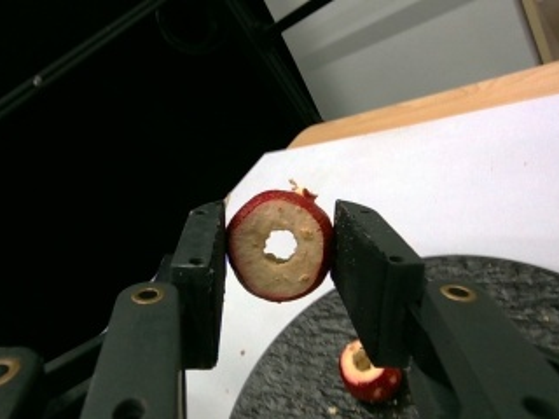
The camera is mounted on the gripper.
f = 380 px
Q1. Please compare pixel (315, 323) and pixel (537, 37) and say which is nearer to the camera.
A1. pixel (315, 323)

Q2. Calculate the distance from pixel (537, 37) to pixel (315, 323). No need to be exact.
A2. about 1.5 meters

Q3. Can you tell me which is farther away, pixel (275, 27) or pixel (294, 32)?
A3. pixel (294, 32)

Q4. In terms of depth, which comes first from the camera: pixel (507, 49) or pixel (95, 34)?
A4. pixel (95, 34)

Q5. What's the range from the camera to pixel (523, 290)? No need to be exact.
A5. about 0.2 meters

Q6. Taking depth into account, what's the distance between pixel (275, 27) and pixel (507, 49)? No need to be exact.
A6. about 0.8 meters

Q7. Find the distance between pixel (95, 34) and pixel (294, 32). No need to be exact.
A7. about 0.9 meters

